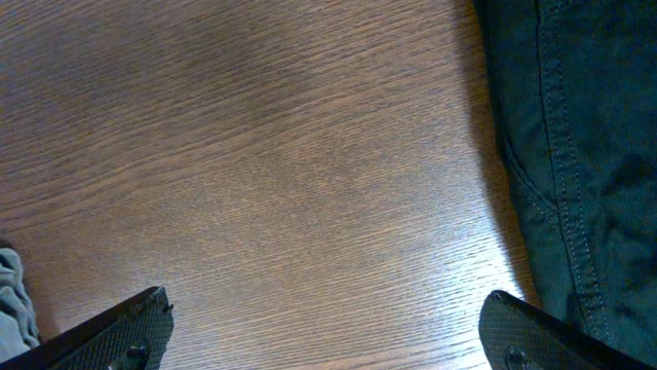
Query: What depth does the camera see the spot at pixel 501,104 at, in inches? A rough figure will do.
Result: About 6 in.
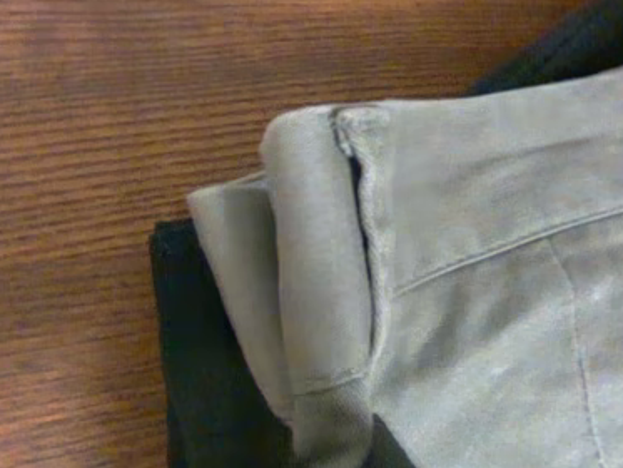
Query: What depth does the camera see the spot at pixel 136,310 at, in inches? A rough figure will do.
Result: About 5 in.
